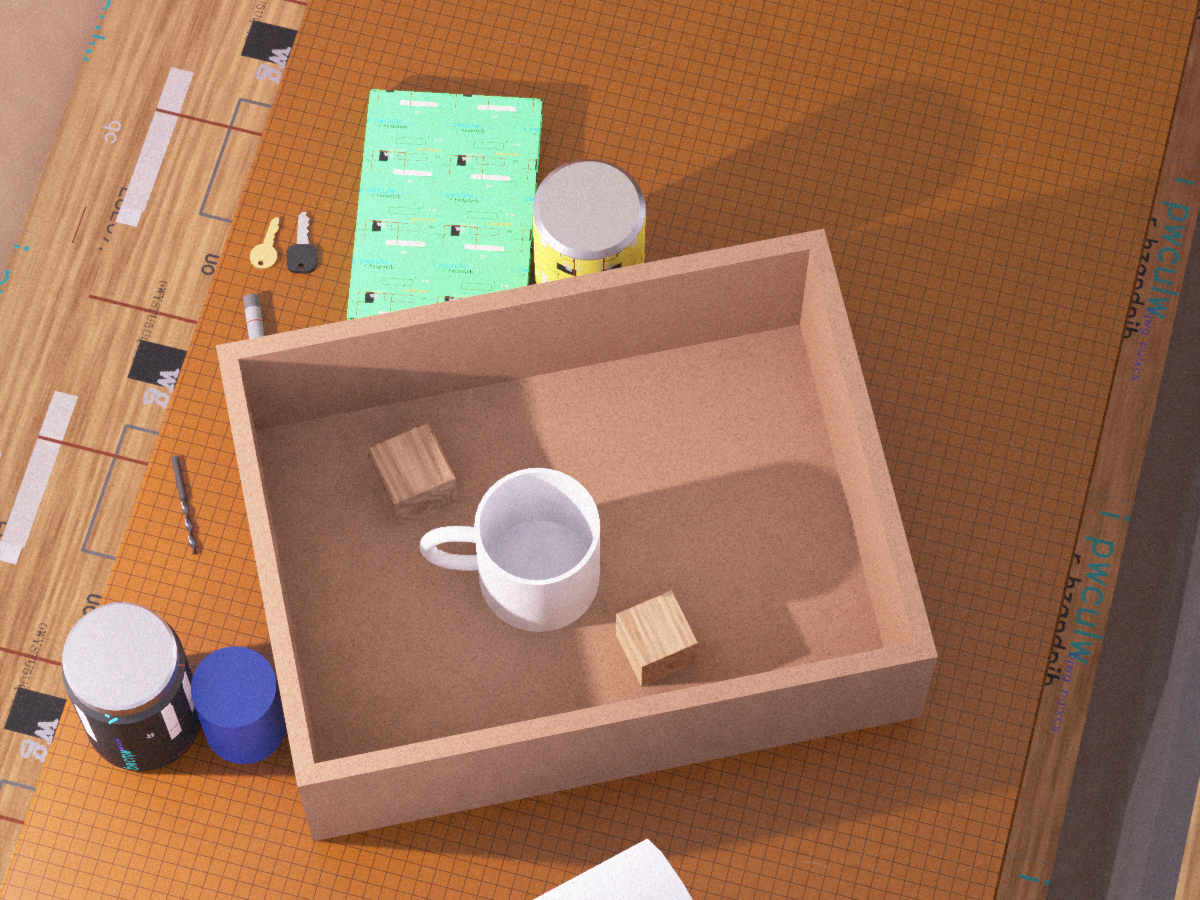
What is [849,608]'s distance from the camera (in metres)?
2.19

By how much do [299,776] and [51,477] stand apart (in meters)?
0.95

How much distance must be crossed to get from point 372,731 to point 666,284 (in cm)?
34.6

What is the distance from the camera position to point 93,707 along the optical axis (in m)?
2.04

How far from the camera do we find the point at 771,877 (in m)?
2.13

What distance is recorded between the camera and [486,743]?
2034 millimetres

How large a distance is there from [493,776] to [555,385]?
0.30m

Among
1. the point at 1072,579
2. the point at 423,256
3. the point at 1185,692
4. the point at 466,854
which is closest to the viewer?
the point at 1185,692

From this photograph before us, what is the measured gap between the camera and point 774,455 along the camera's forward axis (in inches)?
87.95

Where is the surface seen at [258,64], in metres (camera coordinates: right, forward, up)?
(-0.314, 3.068, 0.354)

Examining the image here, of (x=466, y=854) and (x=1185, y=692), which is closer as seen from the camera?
(x=1185, y=692)

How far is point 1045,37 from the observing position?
2360 mm

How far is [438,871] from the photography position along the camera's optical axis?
2127mm

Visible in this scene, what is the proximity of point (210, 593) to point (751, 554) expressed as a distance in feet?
1.17

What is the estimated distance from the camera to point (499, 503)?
84.87 inches

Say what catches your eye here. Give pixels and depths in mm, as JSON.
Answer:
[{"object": "book", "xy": [443, 199], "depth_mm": 2287}, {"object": "battery", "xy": [253, 316], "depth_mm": 2265}]

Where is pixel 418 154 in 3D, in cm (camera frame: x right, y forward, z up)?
(-12.5, 230.0, 20.4)

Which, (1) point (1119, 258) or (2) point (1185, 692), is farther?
(1) point (1119, 258)
